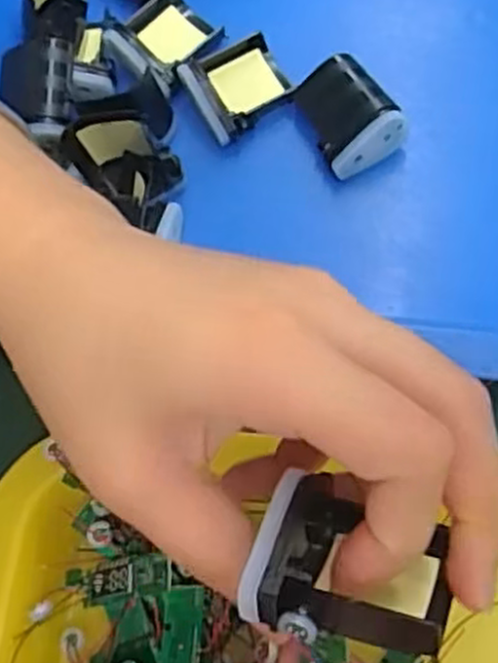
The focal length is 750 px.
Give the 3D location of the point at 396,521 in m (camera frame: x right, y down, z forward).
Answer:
(0.030, 0.037, 0.149)

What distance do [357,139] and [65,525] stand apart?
17.4 cm

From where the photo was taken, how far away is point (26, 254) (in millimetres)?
194

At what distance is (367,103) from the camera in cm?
28.9

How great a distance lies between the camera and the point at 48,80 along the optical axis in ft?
0.997

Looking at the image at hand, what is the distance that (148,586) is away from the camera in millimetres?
250

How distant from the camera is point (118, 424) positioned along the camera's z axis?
0.170 meters

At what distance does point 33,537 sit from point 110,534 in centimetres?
2.5

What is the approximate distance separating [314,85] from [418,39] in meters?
0.061

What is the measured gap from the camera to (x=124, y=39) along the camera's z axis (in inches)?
12.14

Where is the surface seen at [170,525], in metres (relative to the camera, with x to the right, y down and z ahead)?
(-0.016, 0.042, 0.174)

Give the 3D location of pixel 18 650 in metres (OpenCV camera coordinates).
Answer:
(-0.070, 0.099, 0.255)

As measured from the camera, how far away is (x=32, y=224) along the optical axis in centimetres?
19.4

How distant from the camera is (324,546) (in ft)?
0.575

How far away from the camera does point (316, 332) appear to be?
0.156 m
